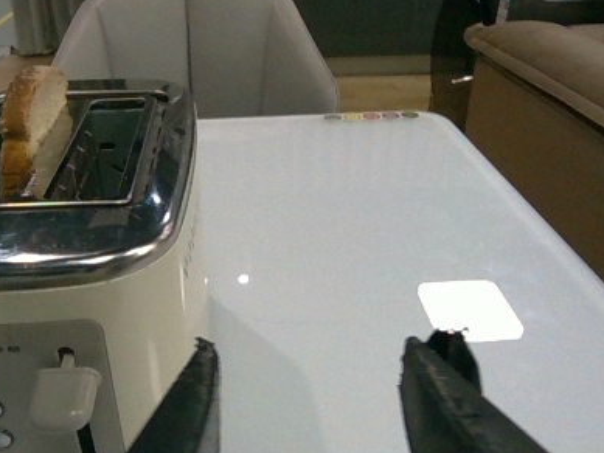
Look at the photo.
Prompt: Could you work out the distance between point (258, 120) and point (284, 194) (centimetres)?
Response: Around 21.6 centimetres.

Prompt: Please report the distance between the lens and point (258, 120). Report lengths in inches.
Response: Around 34.4 inches.

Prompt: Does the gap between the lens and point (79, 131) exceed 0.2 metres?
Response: Yes.

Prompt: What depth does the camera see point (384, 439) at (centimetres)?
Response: Around 41.9 centimetres.

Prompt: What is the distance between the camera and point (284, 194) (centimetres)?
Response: Around 69.5 centimetres.

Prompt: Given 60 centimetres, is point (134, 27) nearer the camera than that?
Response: No.

